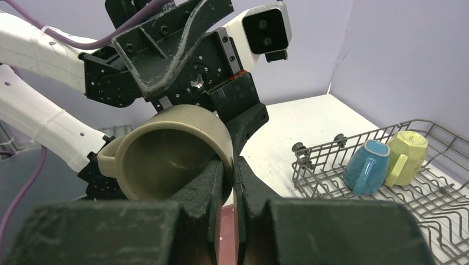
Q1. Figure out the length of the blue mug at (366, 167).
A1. 12.5 centimetres

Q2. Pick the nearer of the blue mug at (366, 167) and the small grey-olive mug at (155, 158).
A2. the small grey-olive mug

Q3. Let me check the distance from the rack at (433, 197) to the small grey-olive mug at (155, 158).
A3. 65.7 centimetres

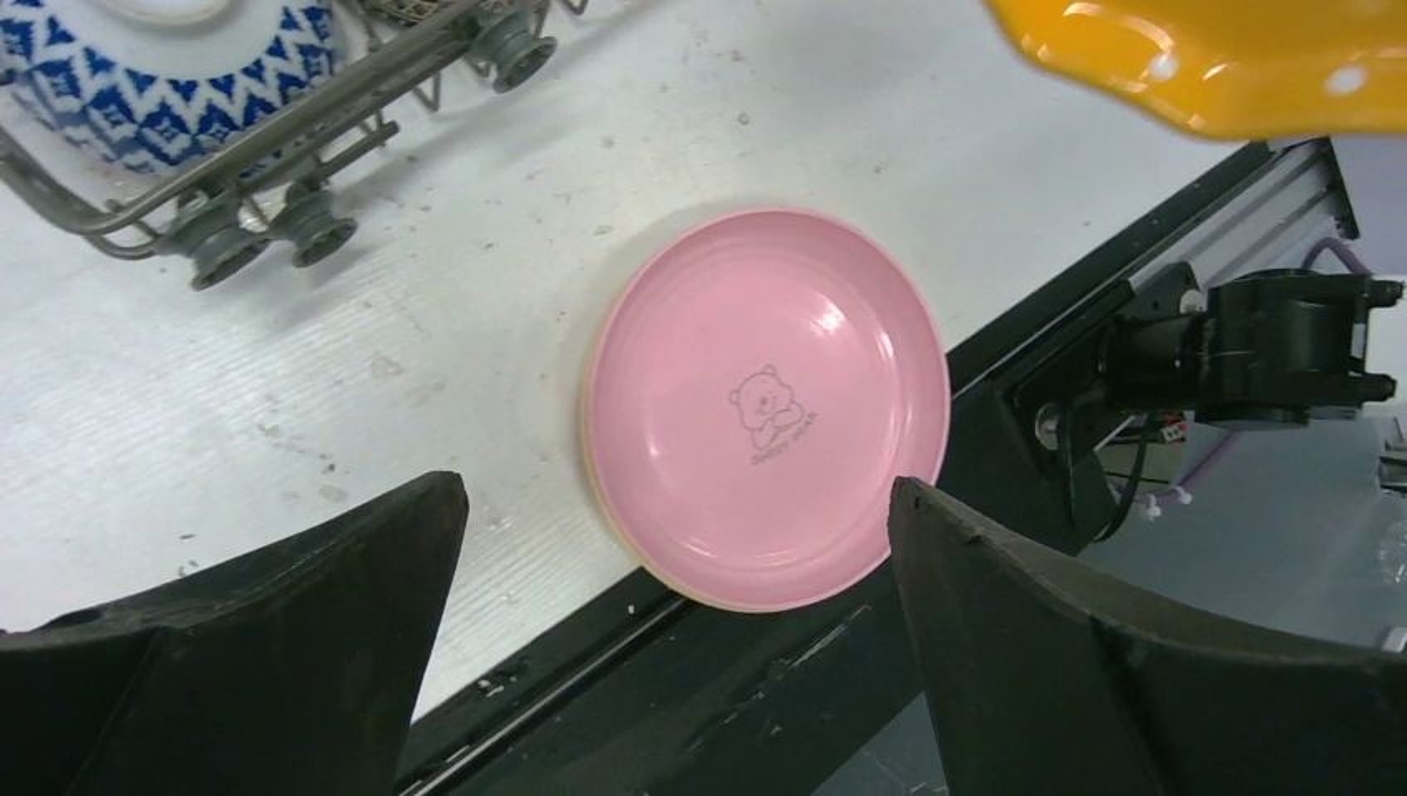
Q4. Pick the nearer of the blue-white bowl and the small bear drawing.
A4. the blue-white bowl

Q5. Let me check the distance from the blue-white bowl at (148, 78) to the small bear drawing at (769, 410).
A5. 28.7 centimetres

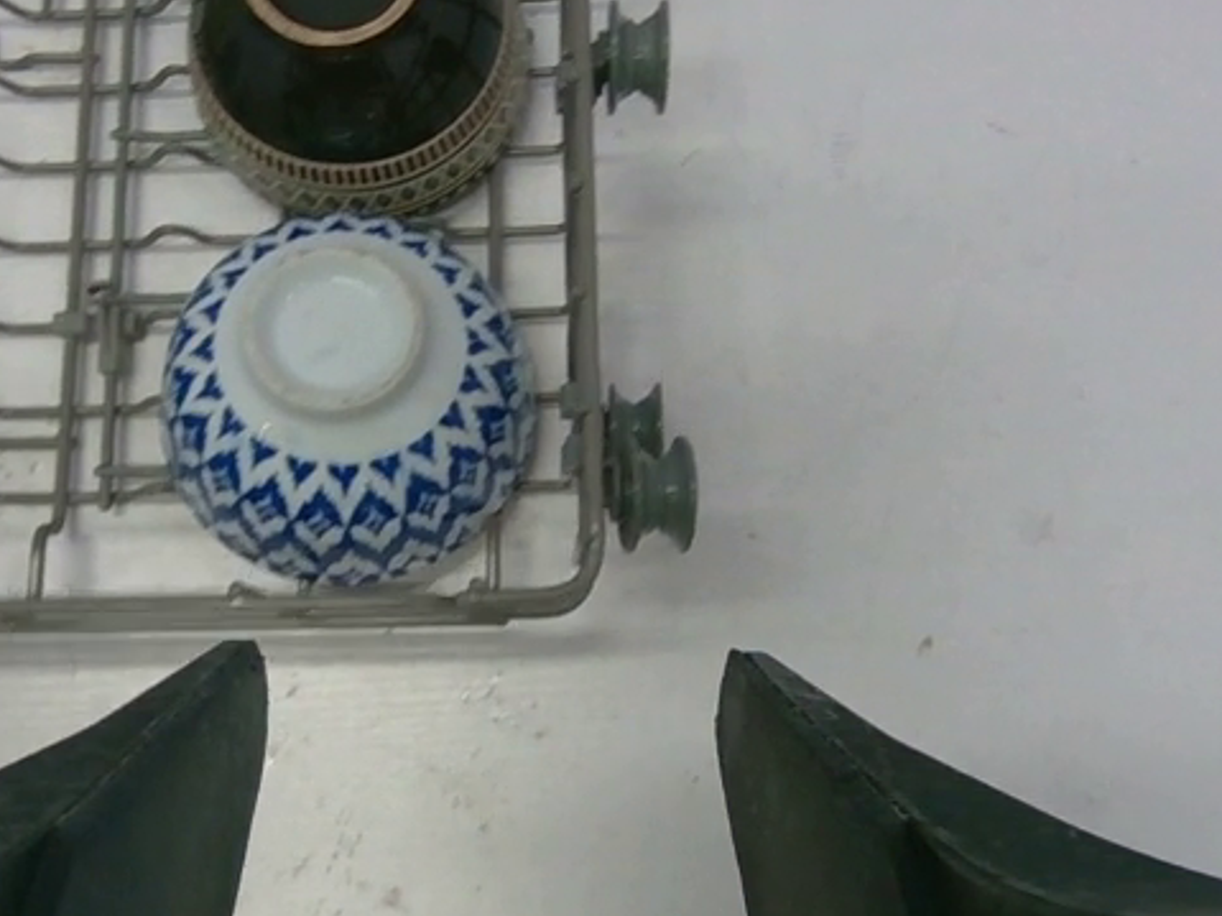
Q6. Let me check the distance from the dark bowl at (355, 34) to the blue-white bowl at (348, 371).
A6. 9.9 centimetres

